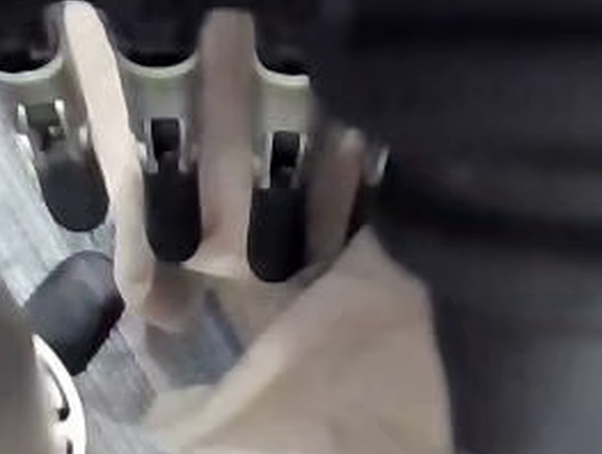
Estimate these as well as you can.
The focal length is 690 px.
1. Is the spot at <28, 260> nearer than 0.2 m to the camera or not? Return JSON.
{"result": false}
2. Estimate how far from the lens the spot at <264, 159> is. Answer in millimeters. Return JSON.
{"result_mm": 152}
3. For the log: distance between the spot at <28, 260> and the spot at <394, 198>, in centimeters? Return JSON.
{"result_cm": 55.6}
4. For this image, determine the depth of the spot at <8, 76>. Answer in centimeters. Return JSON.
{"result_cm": 12.4}
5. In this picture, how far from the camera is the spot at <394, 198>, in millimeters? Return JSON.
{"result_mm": 67}
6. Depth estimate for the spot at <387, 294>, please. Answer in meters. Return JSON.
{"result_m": 0.152}
